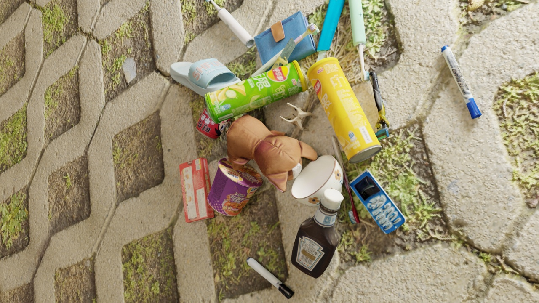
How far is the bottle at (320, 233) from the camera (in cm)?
73.9
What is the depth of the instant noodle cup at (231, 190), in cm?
87.5
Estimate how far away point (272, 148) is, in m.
0.763
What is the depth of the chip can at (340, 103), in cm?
77.6
